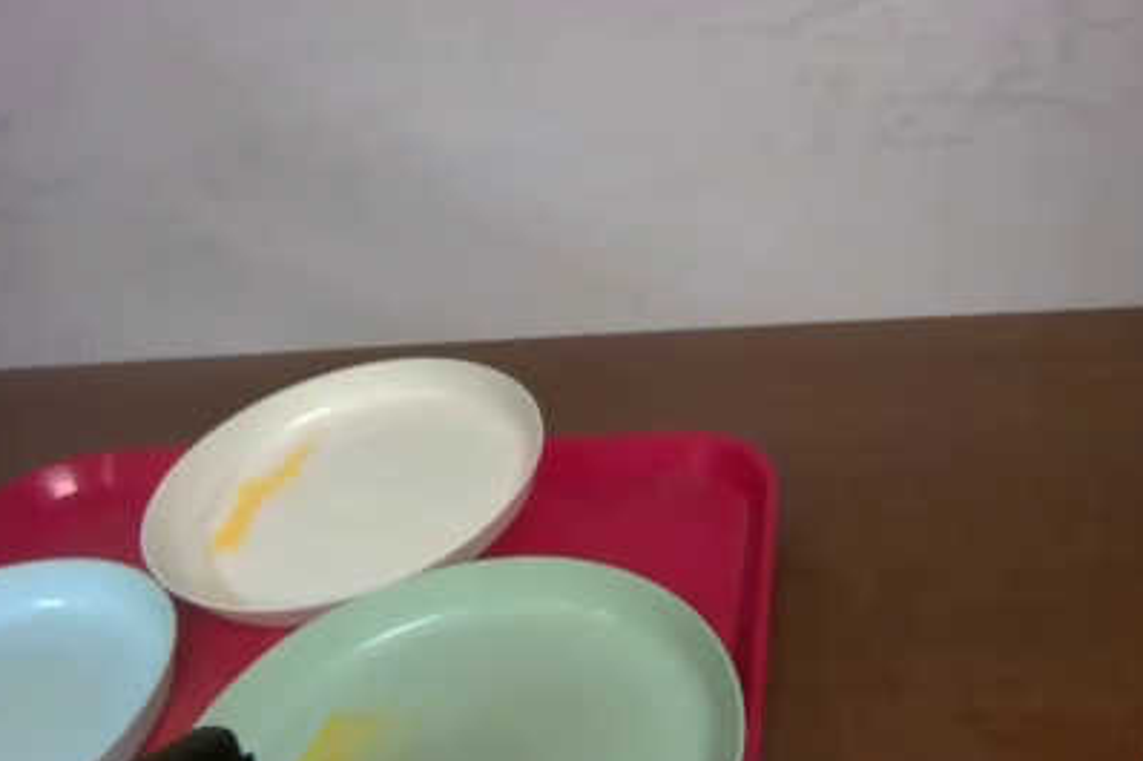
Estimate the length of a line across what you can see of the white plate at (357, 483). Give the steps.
Physical span ≈ 18.7 cm
Opposite edges: (146, 560), (539, 412)
Apparent span = √((539 − 146)² + (560 − 412)²) = 420 px
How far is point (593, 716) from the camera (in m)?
0.328
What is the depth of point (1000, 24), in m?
0.525
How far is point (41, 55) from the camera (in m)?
0.583
